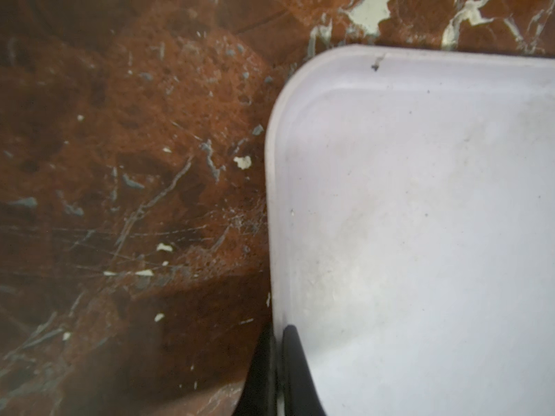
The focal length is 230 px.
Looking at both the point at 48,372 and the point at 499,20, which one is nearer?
the point at 48,372

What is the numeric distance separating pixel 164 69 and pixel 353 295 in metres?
0.112

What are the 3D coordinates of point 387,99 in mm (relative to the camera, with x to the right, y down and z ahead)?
(48, -44, 100)

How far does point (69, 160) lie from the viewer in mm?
80

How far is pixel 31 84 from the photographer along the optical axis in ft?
0.250

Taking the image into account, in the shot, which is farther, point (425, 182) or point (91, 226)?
point (425, 182)

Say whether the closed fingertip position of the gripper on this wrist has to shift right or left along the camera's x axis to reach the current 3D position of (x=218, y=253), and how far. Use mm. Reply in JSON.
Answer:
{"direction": "left", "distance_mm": 25}

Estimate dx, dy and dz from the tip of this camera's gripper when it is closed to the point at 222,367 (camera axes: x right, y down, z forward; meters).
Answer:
(-0.025, 0.011, 0.003)

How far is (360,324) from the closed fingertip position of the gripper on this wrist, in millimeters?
38

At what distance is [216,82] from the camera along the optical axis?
0.086m

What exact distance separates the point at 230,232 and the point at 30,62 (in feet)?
0.264

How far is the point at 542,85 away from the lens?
112 mm

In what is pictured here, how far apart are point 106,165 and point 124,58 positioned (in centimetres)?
3.4

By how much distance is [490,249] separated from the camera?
4.45 inches

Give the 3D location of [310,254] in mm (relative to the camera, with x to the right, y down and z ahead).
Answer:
(14, 18, 99)

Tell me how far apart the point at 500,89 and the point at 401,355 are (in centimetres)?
12.8

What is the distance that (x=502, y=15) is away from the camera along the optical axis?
0.107 meters

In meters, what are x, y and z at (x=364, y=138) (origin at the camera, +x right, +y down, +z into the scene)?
(0.037, -0.028, 0.099)

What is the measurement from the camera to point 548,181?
4.58 inches

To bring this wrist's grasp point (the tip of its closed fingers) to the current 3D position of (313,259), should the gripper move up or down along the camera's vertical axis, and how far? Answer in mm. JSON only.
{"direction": "up", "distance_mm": 30}

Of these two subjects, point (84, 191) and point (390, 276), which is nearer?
point (84, 191)

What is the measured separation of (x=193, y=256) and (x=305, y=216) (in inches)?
1.83

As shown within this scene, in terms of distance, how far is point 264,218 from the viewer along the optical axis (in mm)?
94

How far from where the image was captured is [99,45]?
0.257 ft

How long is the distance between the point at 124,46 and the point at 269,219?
0.074m
